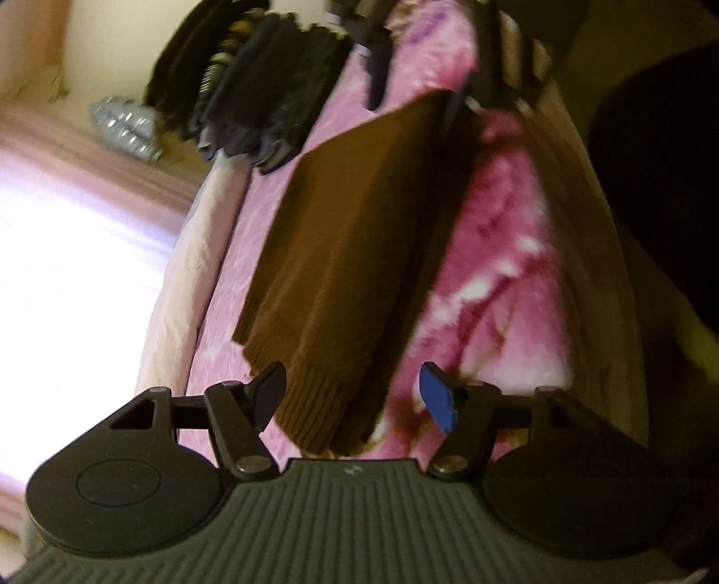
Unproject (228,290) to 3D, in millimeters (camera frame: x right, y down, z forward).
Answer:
(-243, -15, 597)

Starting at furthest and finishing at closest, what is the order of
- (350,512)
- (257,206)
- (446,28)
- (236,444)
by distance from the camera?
(257,206)
(446,28)
(236,444)
(350,512)

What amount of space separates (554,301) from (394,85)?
0.32m

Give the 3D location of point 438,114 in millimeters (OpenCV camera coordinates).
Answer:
(54, -124, 196)

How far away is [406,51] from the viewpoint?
1.122 feet

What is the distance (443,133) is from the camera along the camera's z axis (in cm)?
19.7

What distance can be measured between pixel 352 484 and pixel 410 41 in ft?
1.58

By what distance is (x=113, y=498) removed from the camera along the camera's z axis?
0.04 metres

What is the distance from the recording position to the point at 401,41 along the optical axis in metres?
0.37

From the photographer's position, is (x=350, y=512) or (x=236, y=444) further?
(x=236, y=444)

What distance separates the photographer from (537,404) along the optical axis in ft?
0.27

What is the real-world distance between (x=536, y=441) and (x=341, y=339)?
13.7 cm

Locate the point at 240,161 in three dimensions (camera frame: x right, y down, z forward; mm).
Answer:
(-326, -381, 833)

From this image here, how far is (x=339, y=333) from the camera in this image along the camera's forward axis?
191 mm

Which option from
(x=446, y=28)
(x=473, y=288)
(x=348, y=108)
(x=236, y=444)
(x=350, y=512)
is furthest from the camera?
(x=348, y=108)

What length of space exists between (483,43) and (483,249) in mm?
124

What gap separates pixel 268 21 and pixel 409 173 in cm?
60.4

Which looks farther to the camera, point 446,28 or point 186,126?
point 186,126

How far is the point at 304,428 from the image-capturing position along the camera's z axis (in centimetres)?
19.4

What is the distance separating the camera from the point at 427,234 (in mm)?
203

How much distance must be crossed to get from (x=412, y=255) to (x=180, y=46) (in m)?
0.67

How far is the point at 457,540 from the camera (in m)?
0.04
